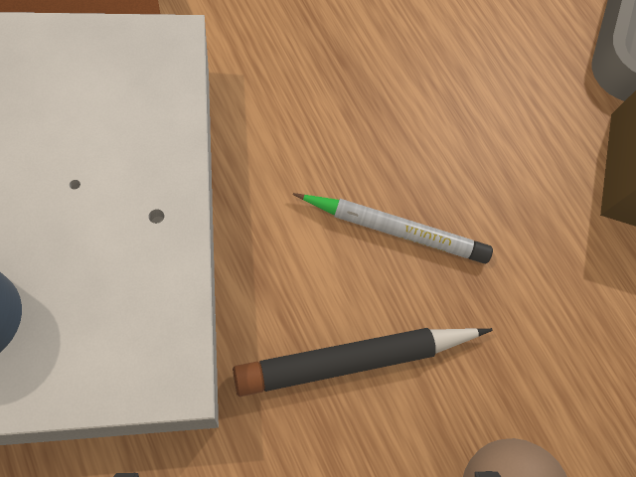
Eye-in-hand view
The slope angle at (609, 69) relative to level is 90°.
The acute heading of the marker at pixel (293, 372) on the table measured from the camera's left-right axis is 12°.
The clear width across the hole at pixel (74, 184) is 4mm.
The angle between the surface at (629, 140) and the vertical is 0°.
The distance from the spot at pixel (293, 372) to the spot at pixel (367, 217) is 84mm.
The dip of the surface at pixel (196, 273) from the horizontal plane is 0°.
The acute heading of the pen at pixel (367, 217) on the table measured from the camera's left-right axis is 16°.
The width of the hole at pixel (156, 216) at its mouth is 6mm.
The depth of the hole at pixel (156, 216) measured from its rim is 7mm.
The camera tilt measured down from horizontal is 68°.
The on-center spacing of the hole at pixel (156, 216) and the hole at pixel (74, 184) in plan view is 36mm.
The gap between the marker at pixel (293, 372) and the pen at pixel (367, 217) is 33mm.
